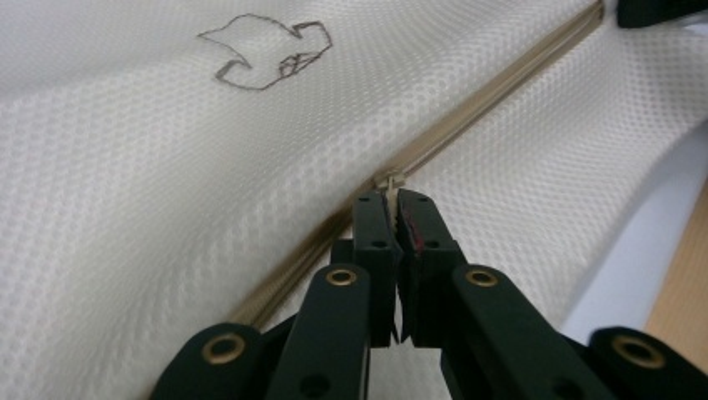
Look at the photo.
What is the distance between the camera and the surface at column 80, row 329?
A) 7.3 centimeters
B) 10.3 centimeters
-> B) 10.3 centimeters
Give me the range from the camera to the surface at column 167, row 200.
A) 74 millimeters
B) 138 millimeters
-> B) 138 millimeters
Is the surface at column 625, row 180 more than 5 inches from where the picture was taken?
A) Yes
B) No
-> A) Yes
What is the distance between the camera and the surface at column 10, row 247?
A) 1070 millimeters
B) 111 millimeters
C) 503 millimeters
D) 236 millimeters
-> B) 111 millimeters
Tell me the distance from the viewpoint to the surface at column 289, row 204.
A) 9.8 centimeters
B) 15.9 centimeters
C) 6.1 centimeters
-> A) 9.8 centimeters
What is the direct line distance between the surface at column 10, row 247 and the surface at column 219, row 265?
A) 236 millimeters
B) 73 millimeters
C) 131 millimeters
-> B) 73 millimeters
